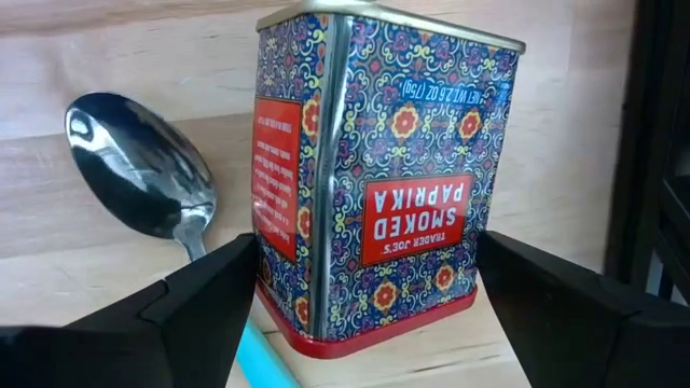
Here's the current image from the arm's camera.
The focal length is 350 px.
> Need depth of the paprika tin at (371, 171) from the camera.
The paprika tin at (371, 171) sits 8 cm from the camera.
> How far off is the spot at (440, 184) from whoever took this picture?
From the viewpoint of this photo, the spot at (440, 184) is 9 cm away.
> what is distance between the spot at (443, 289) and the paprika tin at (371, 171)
The straight-line distance between the spot at (443, 289) and the paprika tin at (371, 171) is 4 cm.
